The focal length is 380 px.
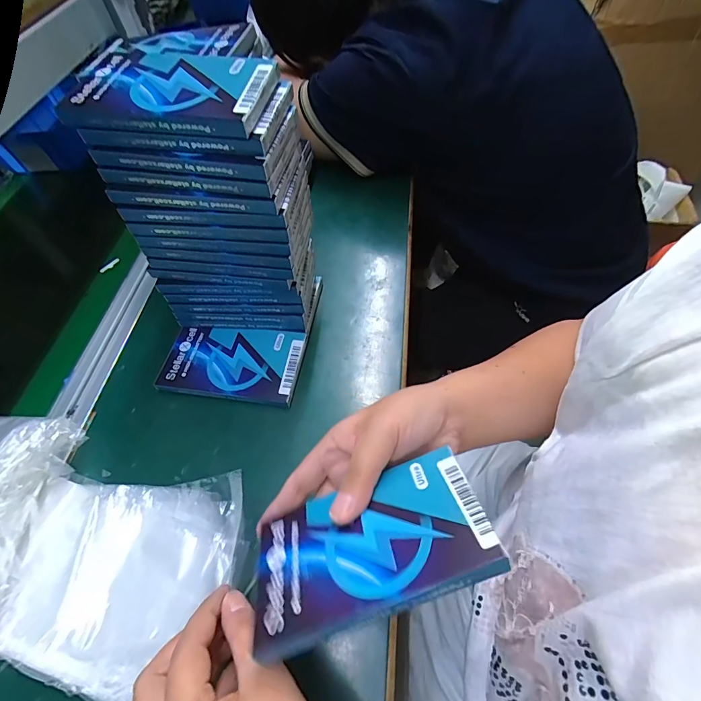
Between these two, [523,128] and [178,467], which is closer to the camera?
[178,467]

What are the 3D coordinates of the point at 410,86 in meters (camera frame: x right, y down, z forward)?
(0.067, -0.295, 0.428)

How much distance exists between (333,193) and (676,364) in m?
0.430

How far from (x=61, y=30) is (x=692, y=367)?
62.7 cm

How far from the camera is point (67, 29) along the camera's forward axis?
0.409 m

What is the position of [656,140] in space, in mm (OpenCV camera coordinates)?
(992, -682, 1242)

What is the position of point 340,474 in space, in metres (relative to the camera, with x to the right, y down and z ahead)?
(-0.007, 0.084, 0.260)

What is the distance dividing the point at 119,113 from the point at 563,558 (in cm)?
37.7

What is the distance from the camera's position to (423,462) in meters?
0.241

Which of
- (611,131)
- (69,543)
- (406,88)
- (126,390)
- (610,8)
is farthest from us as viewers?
(610,8)

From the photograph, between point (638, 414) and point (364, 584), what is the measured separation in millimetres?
163

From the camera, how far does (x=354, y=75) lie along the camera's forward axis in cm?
43.2

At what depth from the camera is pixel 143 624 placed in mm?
265

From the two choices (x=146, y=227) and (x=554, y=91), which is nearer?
(x=146, y=227)

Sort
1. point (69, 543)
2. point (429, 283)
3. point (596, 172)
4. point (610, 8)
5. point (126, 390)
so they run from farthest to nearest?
point (429, 283) → point (610, 8) → point (596, 172) → point (126, 390) → point (69, 543)

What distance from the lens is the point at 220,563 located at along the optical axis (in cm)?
28.3

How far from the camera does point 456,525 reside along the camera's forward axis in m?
0.200

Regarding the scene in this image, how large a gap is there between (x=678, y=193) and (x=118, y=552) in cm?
138.1

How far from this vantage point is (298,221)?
0.321 metres

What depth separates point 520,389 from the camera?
29.0cm

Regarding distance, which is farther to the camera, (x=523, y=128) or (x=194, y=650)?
(x=523, y=128)

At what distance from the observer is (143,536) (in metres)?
0.300

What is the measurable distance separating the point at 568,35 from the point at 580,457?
18.70 inches
